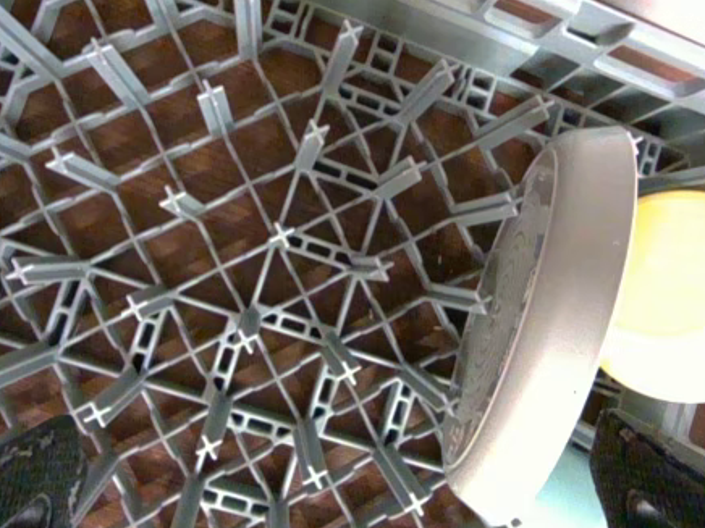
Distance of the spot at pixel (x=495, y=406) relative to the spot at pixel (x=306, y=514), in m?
0.207 metres
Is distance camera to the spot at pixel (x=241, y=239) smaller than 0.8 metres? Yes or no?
Yes
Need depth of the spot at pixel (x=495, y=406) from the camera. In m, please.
0.184 metres
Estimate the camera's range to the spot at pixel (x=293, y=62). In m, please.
0.335 metres
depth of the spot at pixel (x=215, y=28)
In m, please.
0.330 metres
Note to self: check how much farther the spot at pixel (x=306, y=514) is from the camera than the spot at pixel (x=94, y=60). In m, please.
0.101 metres
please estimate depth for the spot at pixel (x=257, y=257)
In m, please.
0.330 metres
